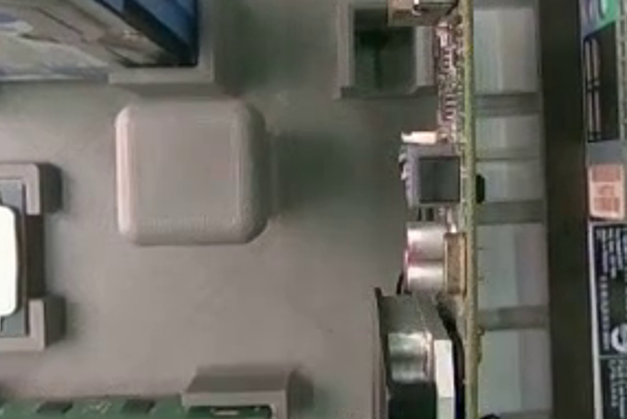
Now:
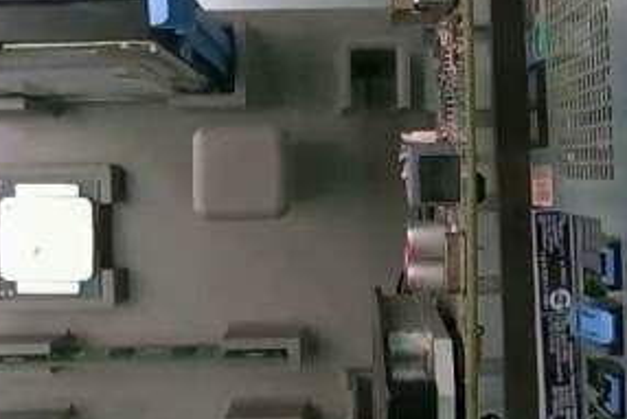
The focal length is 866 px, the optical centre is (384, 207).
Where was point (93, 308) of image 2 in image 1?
[18, 350]
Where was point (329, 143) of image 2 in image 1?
[326, 136]
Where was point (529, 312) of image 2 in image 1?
[584, 355]
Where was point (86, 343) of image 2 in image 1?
[10, 395]
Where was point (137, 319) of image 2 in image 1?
[76, 364]
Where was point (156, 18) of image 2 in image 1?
out of view
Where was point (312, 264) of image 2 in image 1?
[303, 292]
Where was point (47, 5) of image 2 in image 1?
out of view
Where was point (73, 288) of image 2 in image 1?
out of view
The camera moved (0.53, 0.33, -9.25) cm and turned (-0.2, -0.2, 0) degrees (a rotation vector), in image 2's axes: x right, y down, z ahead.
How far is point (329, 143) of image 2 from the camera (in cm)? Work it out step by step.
Match in image 1: (326, 136)
Lens distortion: small
Corrected for the turn = (326, 136) rotated by (0.2, 0.2, 0) degrees = (329, 133)
Shift in y = 133 - 143 = -10 px
Pixels from centre = 133 - 207 = -74 px
Depth = (focal length × move down - pixels from centre × move ahead) / shift = (866 × 0.33 - (-74) × (-9.25)) / (-10) = (285.78 - 684.5) / (-10) = -398.72 / (-10) = 39.9 cm
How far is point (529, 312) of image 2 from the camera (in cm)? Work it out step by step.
Match in image 1: (584, 355)
Lens distortion: small
Corrected for the turn = (584, 355) rotated by (0.2, 0.2, 0) degrees = (587, 352)
Shift in x = 587 - 529 = 58 px
Pixels from centre = 587 - 384 = 203 px
Depth = (focal length × move right - pixels from centre × move ahead) / shift = (866 × 0.53 - 203 × (-9.25)) / 58 = (458.98 - (-1877.75)) / 58 = 2336.73 / 58 = 40.3 cm
